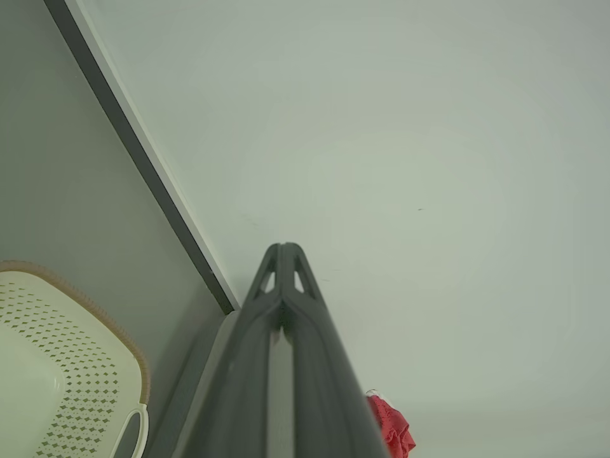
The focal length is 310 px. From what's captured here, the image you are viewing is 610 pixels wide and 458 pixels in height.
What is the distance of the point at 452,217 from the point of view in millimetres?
697

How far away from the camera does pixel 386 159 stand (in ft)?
2.079

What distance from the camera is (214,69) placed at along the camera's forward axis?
1.796 feet

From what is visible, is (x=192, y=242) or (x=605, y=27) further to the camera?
(x=192, y=242)

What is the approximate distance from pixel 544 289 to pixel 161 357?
3.007 ft

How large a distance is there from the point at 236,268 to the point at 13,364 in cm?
48.5

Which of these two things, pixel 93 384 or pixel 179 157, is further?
pixel 179 157

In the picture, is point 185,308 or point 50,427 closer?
point 50,427

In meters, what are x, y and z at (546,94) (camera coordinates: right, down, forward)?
(0.420, -0.234, 0.557)

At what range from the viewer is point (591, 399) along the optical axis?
0.912 meters

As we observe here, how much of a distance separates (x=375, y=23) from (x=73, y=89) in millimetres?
567

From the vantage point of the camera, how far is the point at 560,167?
24.60 inches

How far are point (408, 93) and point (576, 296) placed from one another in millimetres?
645

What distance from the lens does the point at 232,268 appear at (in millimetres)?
790

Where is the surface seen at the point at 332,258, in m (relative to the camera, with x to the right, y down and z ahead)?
(0.067, 0.073, 0.768)

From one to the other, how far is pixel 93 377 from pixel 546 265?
938 millimetres

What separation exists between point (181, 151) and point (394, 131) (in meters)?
0.427

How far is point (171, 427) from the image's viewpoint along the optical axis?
23.47 inches

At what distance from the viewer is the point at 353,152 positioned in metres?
0.627

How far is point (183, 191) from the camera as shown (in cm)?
67.7

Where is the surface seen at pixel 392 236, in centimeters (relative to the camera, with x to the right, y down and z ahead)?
(20.2, 1.7, 72.9)

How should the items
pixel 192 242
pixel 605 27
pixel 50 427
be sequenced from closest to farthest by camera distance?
pixel 50 427
pixel 605 27
pixel 192 242

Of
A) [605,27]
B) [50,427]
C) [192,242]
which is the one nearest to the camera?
[50,427]
